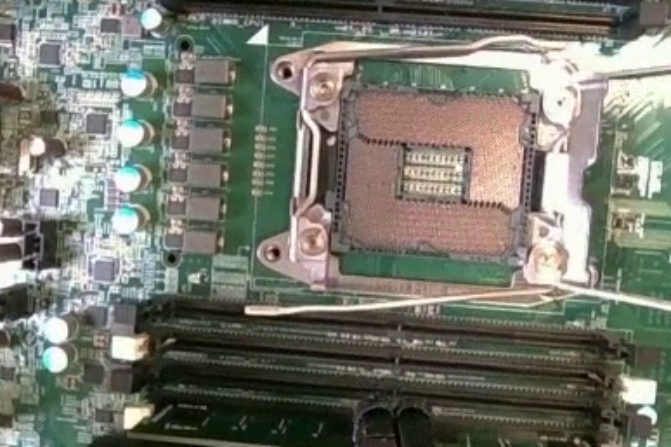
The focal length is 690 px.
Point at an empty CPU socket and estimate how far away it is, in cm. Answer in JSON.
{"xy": [422, 170], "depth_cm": 20.7}
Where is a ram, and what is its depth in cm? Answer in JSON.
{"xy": [234, 427], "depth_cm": 19.4}
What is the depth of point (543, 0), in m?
0.202
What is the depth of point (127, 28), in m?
0.209
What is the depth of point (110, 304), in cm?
21.6
